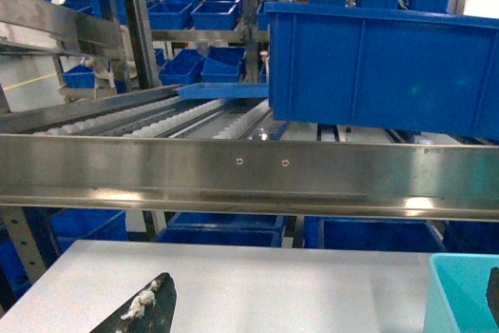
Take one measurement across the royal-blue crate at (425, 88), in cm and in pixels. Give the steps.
Actual size ≈ 17.0 cm
Edges: (422, 130), (432, 13)
Size in pixels = √((432 - 422)² + (130 - 13)²) = 117 px
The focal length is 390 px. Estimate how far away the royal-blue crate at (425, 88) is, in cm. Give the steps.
Depth = focal length × actual size / size in pixels = 390 × 17.0 / 117 = 56.7 cm
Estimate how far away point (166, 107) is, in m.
1.042
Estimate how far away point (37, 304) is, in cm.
48.2
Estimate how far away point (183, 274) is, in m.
0.533
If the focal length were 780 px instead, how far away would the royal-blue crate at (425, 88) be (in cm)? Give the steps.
Depth = focal length × actual size / size in pixels = 780 × 17.0 / 117 = 113.3 cm
